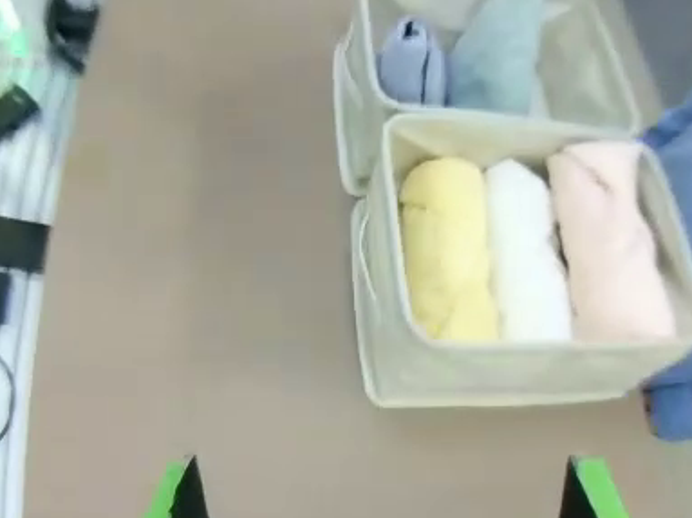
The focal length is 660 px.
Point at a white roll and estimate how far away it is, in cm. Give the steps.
Location: (523, 248)
Opposite edges: (493, 258), (555, 247)
Size in the image = √((555 - 493)² + (258 - 247)²) = 63 px
True size ≈ 6.0 cm
Depth = focal length × true size / size in the image = 660 × 6.0 / 63 = 62.9 cm
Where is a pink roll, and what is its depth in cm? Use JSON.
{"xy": [607, 240], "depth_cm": 54.4}
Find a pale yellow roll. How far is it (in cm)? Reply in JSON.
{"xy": [445, 244], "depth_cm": 57.9}
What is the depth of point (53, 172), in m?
0.773
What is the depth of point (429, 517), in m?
0.547
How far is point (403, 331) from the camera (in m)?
0.473
